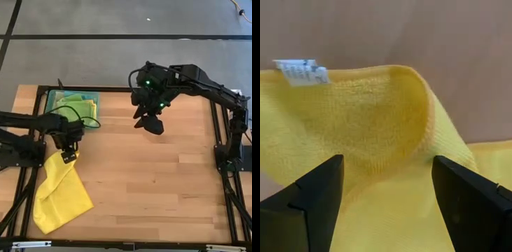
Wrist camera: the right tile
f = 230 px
Measured sideways from the fingers, the position of the small white label @ <301, 71> is 44 mm left.
